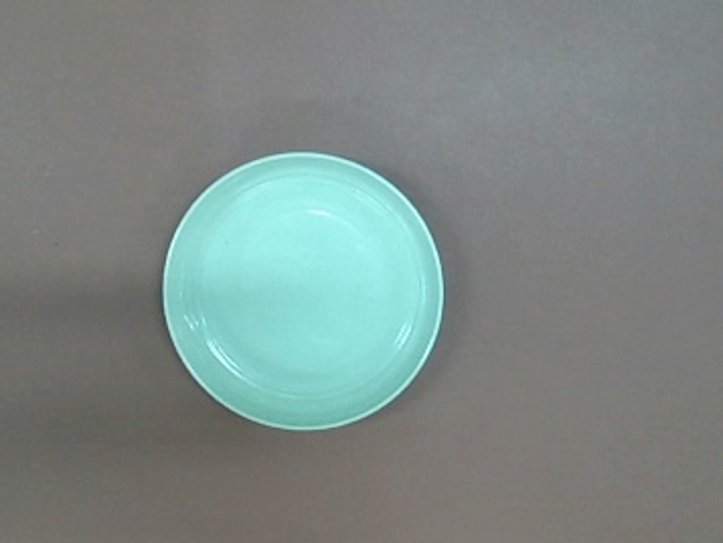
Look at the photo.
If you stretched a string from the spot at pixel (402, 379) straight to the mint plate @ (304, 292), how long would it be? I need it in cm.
9.5 cm
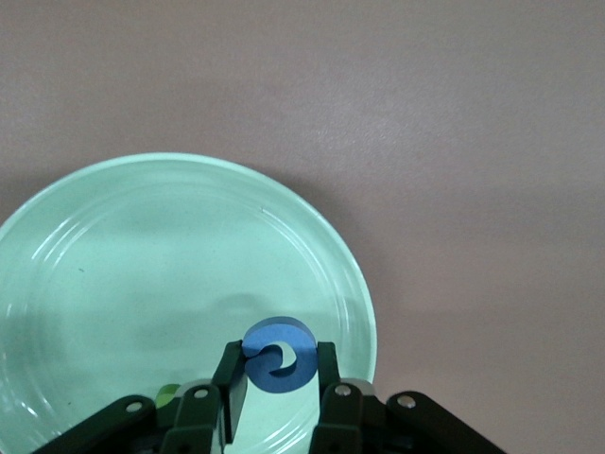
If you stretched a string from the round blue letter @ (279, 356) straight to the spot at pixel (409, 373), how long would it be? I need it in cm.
10.5 cm
